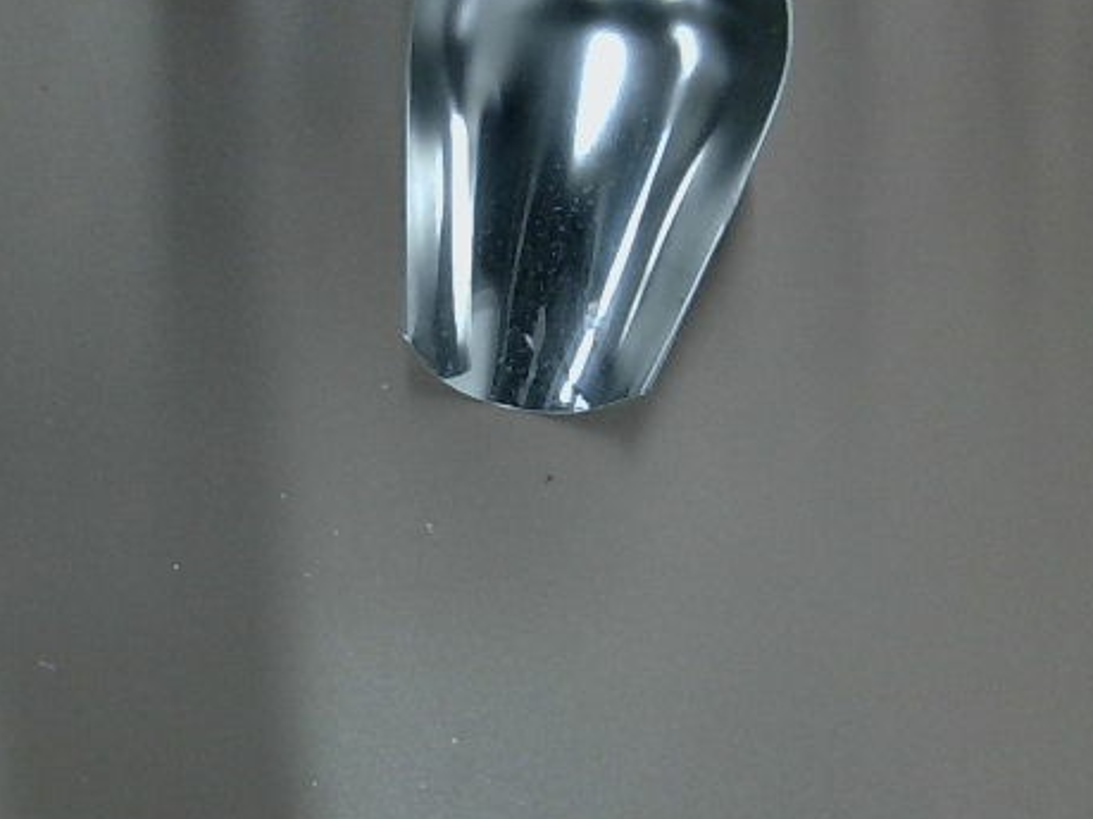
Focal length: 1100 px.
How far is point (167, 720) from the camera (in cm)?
32.4
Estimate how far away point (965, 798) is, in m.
0.32
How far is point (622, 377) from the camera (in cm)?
30.9
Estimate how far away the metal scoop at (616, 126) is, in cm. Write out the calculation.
Actual size ≈ 9.5 cm
Endpoints: (407, 108), (760, 140)
Apparent size = √((760 − 407)² + (140 − 108)²) = 354 px
Distance = focal length × actual size ÷ apparent size = 1100 × 9.5 ÷ 354 = 29.5 cm
